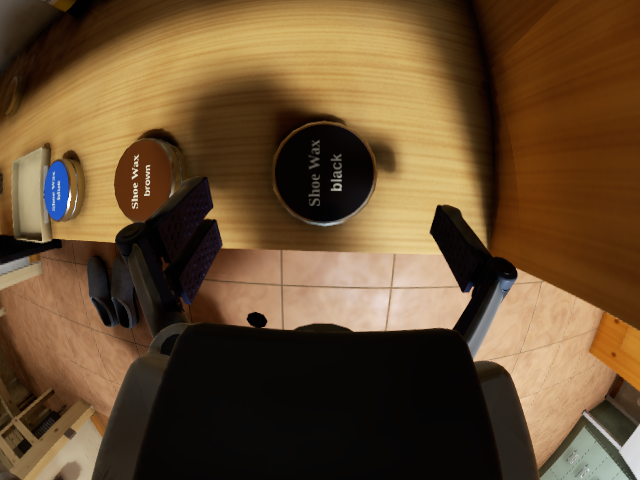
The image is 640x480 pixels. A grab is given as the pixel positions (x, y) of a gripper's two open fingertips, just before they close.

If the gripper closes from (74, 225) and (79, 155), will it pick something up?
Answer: Yes

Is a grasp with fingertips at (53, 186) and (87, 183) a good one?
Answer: Yes

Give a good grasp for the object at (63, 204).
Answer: [[69, 228], [70, 151]]

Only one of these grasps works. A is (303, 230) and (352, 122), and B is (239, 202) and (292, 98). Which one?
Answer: A

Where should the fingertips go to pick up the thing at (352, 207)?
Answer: [[264, 183], [384, 168]]

